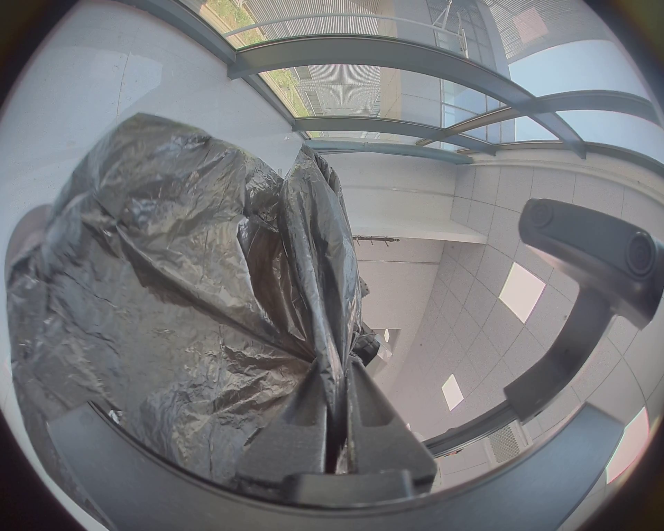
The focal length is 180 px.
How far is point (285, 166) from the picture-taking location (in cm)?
168.7

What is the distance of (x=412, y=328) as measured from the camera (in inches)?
140.84

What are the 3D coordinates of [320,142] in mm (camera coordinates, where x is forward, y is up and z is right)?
(2086, 1647, -153)

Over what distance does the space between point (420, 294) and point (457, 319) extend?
38.39 inches

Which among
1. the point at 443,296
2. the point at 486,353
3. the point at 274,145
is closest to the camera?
the point at 274,145

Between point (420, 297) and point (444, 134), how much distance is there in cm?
299.6

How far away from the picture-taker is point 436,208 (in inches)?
104.75

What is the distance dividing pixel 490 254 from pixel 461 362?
6.020 feet

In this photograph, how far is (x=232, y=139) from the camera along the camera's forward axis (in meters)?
0.794

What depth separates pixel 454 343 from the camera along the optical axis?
2.664 m

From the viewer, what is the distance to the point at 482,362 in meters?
1.900

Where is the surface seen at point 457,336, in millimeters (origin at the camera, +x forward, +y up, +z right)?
(2608, -1248, 2211)

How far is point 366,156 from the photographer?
2435 mm

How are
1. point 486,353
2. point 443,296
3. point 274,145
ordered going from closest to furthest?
point 274,145 → point 486,353 → point 443,296

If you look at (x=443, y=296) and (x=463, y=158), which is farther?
(x=443, y=296)

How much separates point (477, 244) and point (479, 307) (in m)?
0.964

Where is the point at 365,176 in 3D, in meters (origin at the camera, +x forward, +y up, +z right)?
(2.547, 1.373, 0.527)

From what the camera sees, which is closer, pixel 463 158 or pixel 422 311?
pixel 463 158

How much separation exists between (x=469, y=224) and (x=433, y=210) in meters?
0.640

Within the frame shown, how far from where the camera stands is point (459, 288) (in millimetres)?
2707

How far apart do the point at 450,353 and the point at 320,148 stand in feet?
13.114

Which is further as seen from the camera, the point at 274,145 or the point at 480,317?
the point at 480,317

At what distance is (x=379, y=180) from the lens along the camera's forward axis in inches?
100.58
